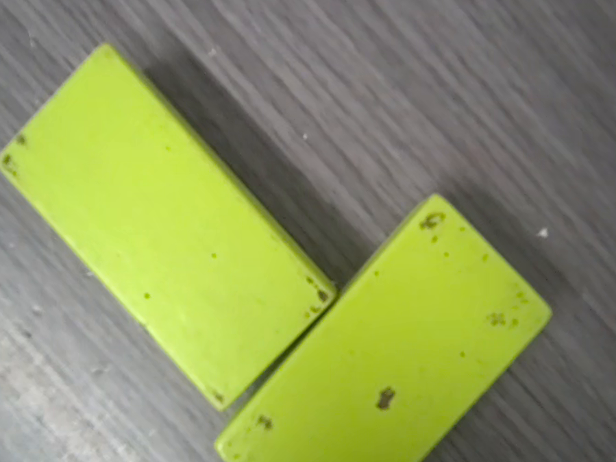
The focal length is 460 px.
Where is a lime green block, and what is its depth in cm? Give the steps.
Pixel: (112, 166)
Edge pixels: (50, 98), (281, 353)
Apparent size = √((281 - 50)² + (353 - 98)²) = 344 px
Real size ≈ 5.9 cm
Distance from the camera = focal length × real size / apparent size = 460 × 5.9 / 344 = 7.9 cm
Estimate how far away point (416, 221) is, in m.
0.082
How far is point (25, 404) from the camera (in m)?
0.097
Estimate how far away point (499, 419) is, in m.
0.094
